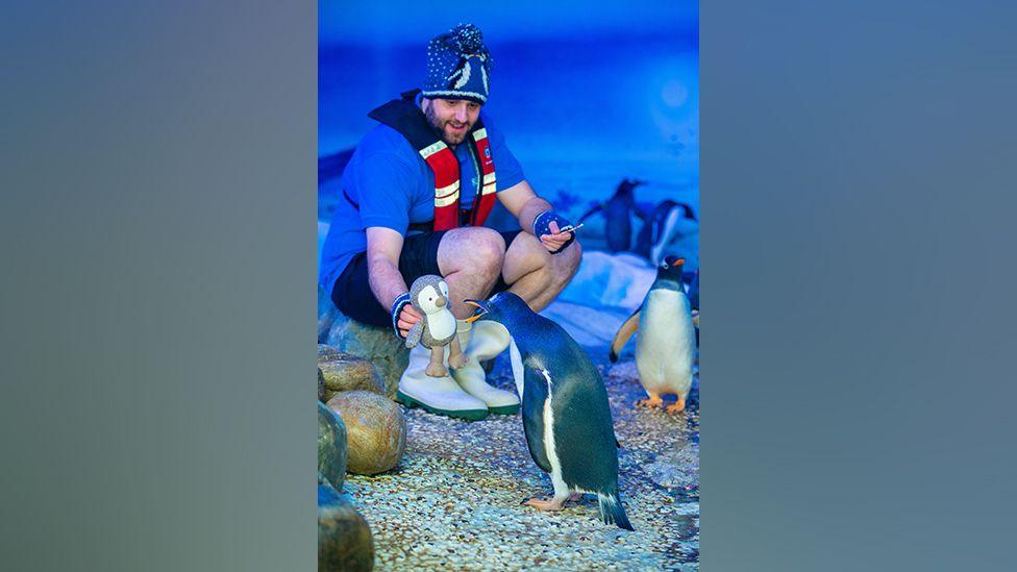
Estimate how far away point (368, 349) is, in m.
3.451
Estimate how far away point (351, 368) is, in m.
3.338
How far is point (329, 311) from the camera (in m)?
3.473
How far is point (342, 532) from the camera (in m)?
3.051
